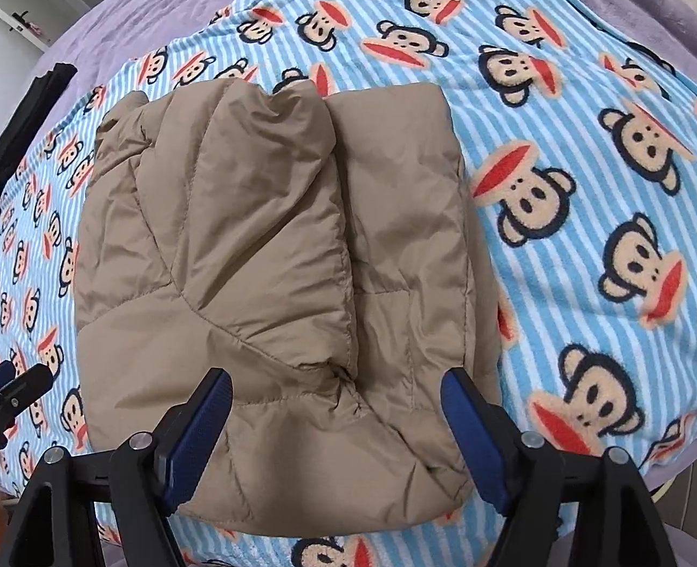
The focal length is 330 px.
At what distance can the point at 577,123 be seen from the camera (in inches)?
7.48

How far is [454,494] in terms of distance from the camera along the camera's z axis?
13.2 centimetres

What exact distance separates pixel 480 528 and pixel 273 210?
0.231 meters

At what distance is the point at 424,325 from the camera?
0.491ft

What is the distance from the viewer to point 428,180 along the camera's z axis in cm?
15.5

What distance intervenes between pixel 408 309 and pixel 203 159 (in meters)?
0.127

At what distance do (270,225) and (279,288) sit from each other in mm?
30

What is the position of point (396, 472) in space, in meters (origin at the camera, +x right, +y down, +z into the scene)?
(0.023, 0.086, 0.133)

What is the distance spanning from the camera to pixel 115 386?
13.9 centimetres

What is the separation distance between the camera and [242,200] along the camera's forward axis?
0.488ft

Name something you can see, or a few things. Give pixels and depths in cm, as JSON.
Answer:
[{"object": "tan puffy jacket", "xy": [267, 292], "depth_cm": 14.5}]

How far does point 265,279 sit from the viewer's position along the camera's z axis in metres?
0.146

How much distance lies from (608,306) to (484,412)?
0.499 feet

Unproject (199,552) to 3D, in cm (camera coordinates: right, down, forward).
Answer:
(-12.9, 23.7, 19.8)

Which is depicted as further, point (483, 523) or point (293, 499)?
point (483, 523)

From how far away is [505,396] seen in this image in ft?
0.574

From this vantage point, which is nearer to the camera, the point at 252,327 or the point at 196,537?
the point at 252,327

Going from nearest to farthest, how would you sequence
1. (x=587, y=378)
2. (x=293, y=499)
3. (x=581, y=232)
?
1. (x=293, y=499)
2. (x=587, y=378)
3. (x=581, y=232)
